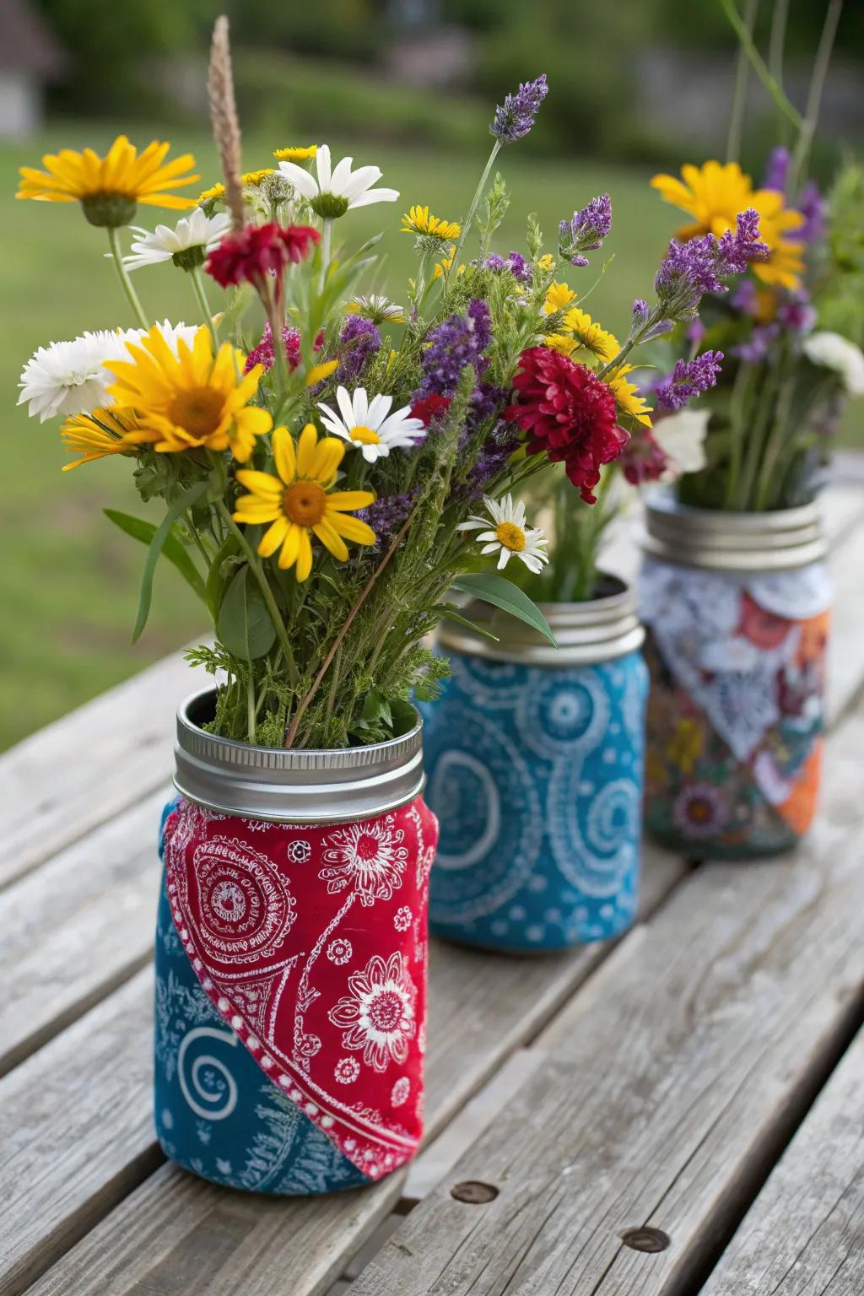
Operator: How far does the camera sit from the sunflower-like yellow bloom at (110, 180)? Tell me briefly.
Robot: 704 millimeters, roughly.
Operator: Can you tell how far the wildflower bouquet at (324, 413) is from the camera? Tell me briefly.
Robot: Depth: 762 millimeters.
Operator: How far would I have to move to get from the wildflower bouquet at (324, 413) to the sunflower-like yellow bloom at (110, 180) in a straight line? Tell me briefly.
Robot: 104 millimeters
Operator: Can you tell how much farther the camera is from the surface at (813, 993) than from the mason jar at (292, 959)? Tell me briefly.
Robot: 186 millimeters more distance.
